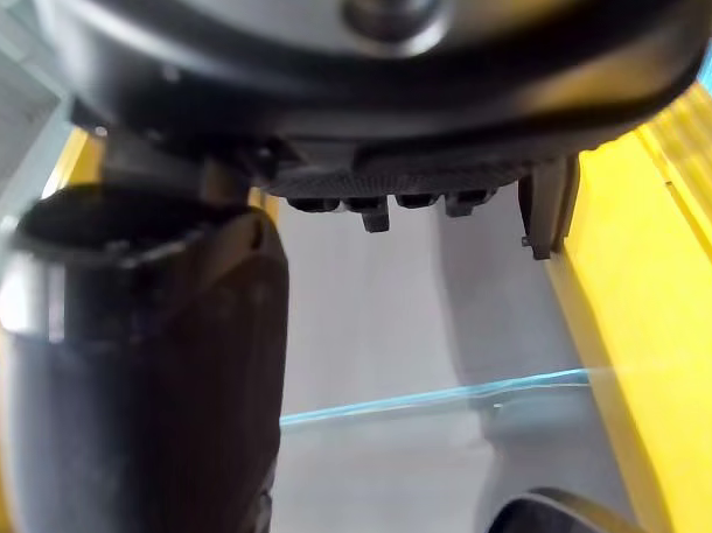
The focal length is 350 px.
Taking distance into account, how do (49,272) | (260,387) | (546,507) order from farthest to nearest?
1. (546,507)
2. (260,387)
3. (49,272)

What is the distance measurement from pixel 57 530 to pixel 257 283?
41mm

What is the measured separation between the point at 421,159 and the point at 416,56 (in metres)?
0.02

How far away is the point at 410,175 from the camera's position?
67 mm

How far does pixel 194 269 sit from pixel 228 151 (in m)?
0.02

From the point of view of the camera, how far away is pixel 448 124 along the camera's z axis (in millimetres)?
52

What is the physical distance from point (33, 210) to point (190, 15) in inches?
1.26

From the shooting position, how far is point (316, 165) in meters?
0.06

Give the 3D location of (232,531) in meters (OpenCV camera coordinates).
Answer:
(-0.022, 0.048, 0.061)

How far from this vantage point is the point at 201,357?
0.05 metres

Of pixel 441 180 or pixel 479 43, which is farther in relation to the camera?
pixel 441 180

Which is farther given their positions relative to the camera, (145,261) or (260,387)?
(260,387)

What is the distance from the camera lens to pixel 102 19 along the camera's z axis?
44 mm

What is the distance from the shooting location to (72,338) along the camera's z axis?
40mm

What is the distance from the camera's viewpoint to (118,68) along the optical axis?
4.8cm

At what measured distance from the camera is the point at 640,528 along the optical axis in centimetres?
15.6

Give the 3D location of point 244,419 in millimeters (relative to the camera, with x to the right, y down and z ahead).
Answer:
(-19, 27, 61)

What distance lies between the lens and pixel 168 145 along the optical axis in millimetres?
54

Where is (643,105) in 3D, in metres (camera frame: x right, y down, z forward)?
(0.043, -0.024, 0.051)

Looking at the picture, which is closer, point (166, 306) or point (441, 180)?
point (166, 306)

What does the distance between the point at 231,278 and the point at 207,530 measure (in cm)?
4.1

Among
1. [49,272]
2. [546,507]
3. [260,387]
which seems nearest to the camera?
[49,272]
